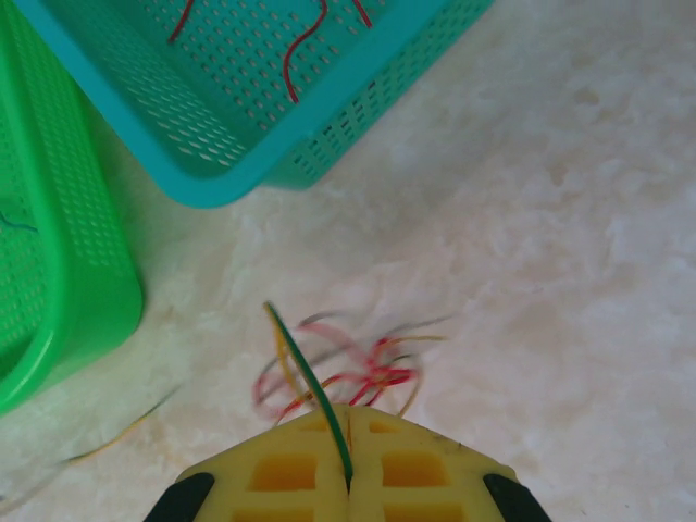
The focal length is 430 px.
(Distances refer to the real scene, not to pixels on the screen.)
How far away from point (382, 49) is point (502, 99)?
0.122 m

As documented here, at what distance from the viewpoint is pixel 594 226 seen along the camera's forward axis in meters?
0.233

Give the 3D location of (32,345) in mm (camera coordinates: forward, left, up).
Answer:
(209, 156, -39)

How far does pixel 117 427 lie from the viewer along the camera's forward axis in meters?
0.299

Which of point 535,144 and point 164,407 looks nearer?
point 535,144

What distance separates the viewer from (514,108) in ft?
0.839

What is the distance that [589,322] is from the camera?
8.88 inches

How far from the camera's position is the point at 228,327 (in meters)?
0.287

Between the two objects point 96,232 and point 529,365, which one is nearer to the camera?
point 529,365

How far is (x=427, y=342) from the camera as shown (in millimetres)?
248

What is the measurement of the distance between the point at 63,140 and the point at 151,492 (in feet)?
0.778

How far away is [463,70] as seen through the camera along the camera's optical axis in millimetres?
269

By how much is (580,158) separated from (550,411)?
0.141 m

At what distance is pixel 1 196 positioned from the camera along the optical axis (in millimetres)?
366

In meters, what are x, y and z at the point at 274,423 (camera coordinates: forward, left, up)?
(0.266, 0.046, -0.099)

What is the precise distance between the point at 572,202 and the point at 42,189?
11.22 inches

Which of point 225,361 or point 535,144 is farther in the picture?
point 225,361
